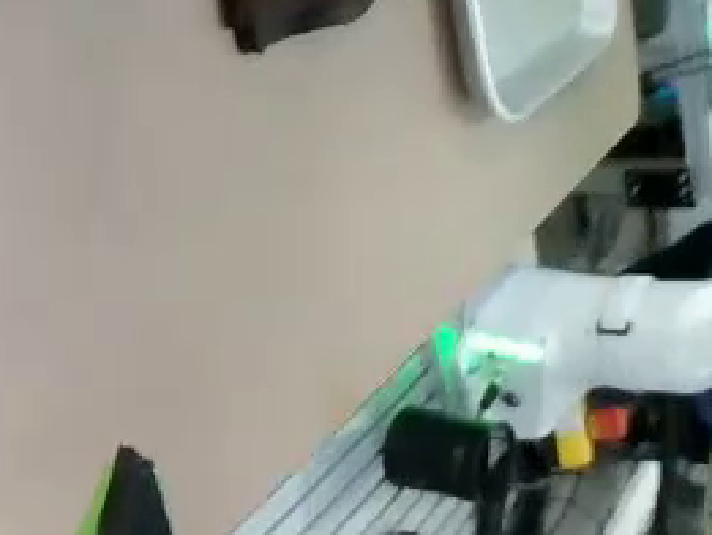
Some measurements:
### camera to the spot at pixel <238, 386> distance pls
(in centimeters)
About 51.9 centimeters from the camera.

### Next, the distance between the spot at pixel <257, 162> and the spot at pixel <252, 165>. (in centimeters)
Best guess: 0.6 centimeters.

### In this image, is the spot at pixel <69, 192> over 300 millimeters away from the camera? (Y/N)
Y

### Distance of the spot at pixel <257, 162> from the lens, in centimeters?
Its depth is about 51.5 centimeters.

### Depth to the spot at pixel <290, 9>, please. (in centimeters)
Somewhere near 50.4 centimeters.

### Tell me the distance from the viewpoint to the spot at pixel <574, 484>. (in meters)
Roughly 1.259 meters.

